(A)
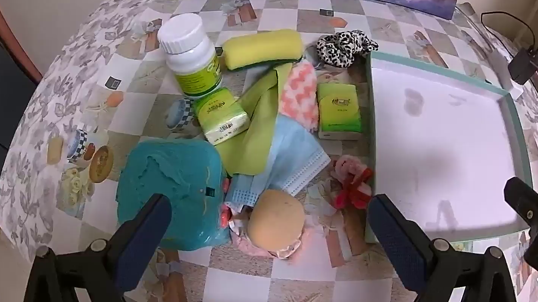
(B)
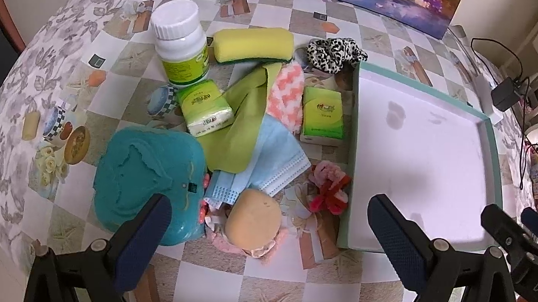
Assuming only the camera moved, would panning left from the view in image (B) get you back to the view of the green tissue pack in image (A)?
Yes
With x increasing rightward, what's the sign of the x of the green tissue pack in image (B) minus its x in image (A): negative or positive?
Negative
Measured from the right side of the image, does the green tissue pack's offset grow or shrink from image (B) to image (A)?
Shrink
